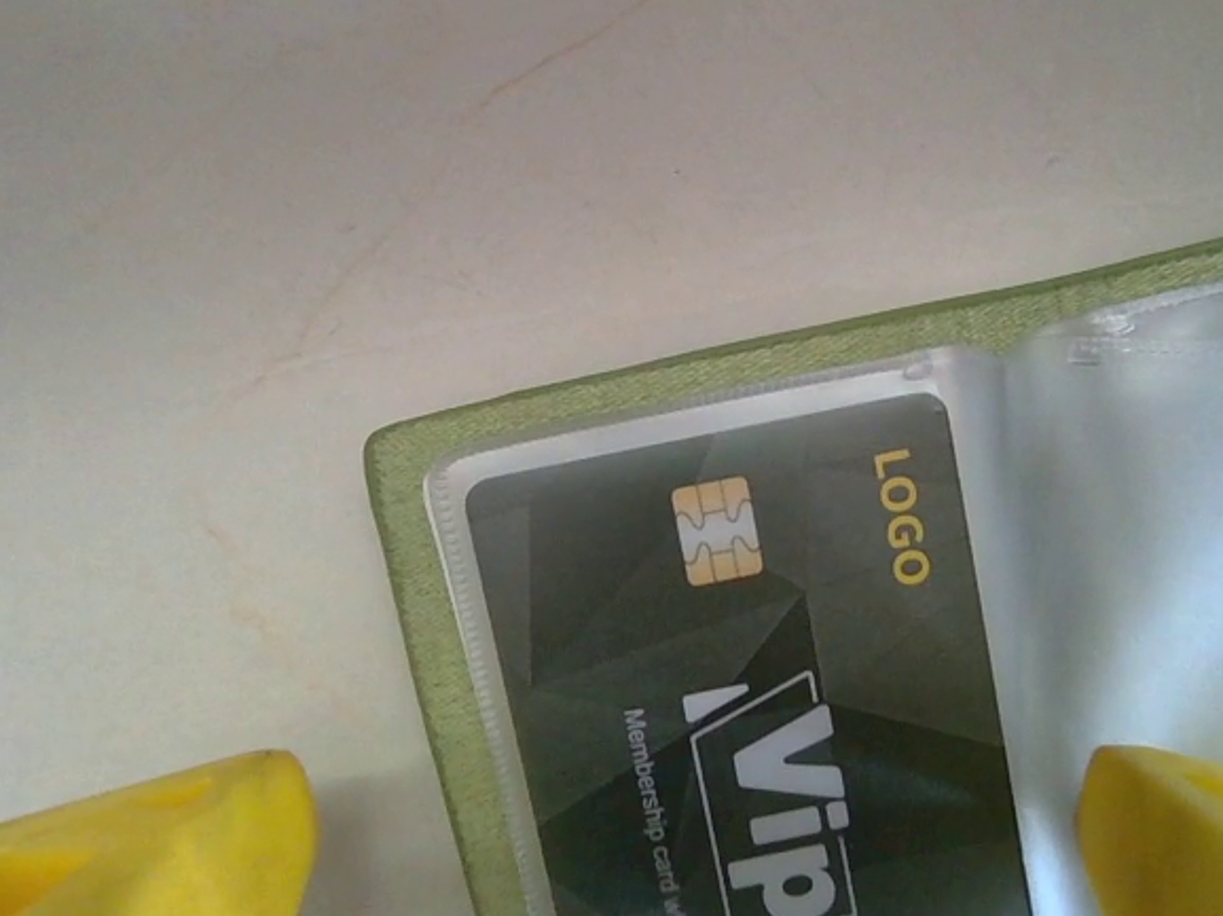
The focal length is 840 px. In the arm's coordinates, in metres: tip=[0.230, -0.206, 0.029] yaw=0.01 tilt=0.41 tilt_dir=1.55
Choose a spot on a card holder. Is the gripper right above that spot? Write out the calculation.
Card holder: at (413, 612)
Spot straight below the gripper: (691, 786)
Gap right in the picture ≈ -0.033 m
Gap up in the picture ≈ 0.019 m
Picture right, in the arm's axes = (cos(yaw), sin(yaw)) = (cos(0.01), sin(0.01)) = (1.000, 0.010)
Picture up, in the arm's axes = (-sin(yaw), cos(yaw)) = (-0.010, 1.000)
Move = gap right × picture right + gap up × picture up = -0.033 × (1.000, 0.010) + 0.019 × (-0.010, 1.000) = (-0.033, 0.019) m
Target = tip + move = (0.230, -0.206) + (-0.033, 0.019) = (0.197, -0.187) m
Length of the move = √((-0.033)² + 0.019²) = 0.038 m
Lined up (within 0.02 m)? 0.038 ≥ 0.02, so no
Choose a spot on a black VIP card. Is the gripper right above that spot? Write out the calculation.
Black VIP card: at (741, 697)
Spot straight below the gripper: (691, 786)
Gap right in the picture ≈ 0.006 m
Gap up in the picture ≈ 0.010 m
Picture right, in the arm's axes = (cos(yaw), sin(yaw)) = (cos(0.01), sin(0.01)) = (1.000, 0.010)
Picture up, in the arm's axes = (-sin(yaw), cos(yaw)) = (-0.010, 1.000)
Move = gap right × picture right + gap up × picture up = 0.006 × (1.000, 0.010) + 0.010 × (-0.010, 1.000) = (0.006, 0.010) m
Target = tip + move = (0.230, -0.206) + (0.006, 0.010) = (0.236, -0.196) m
Length of the move = √(0.006² + 0.010²) = 0.012 m
Lined up (within 0.02 m)? 0.012 < 0.02, so yes
